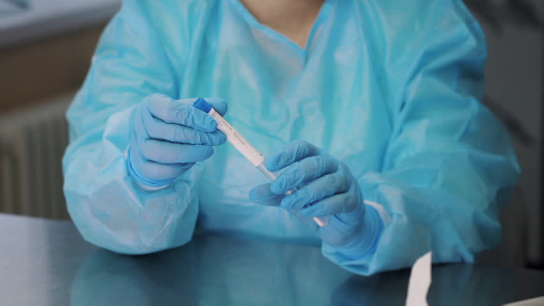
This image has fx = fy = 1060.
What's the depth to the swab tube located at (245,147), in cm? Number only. 98.6
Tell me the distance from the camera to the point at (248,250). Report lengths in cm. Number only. 111.5
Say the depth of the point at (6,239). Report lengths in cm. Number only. 113.8
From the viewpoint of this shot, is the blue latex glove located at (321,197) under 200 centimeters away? Yes.
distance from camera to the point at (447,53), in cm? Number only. 123.5
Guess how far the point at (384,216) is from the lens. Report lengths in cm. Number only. 112.1
